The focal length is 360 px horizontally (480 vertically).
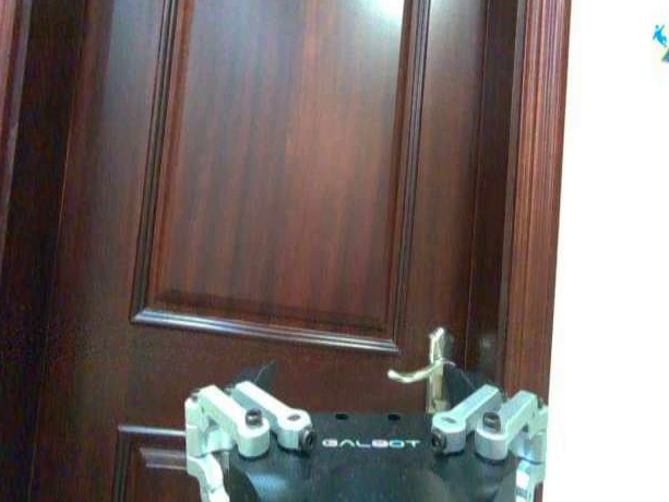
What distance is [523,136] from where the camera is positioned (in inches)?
20.26

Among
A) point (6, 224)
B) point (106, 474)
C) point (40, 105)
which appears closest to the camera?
point (6, 224)

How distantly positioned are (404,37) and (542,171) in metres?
0.28

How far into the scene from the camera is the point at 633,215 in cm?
53.4

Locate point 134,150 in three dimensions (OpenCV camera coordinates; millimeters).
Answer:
(-304, -116, 547)

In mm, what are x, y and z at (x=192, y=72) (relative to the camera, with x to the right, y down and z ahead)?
(-223, -212, 564)

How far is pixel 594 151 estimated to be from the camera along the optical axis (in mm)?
533

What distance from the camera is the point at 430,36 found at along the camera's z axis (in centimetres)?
61.1

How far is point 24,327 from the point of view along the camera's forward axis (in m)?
0.47

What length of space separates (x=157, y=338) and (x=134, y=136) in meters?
0.23

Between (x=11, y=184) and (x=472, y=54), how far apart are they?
0.69m

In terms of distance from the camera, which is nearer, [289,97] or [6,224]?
[6,224]

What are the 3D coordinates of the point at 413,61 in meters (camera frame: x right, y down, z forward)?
(0.136, -0.245, 0.607)

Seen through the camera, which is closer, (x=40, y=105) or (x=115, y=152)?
(x=40, y=105)

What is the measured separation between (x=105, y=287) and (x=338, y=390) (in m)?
0.37

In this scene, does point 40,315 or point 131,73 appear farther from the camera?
point 131,73

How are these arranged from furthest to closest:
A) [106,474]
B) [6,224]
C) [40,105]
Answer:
1. [106,474]
2. [40,105]
3. [6,224]

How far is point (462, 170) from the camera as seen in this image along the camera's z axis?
0.61 m

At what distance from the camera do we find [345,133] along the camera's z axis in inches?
23.20

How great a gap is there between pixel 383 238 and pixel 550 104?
287 mm

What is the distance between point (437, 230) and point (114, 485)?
22.61 inches

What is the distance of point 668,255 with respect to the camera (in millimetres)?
535

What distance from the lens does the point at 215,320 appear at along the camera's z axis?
0.55 meters
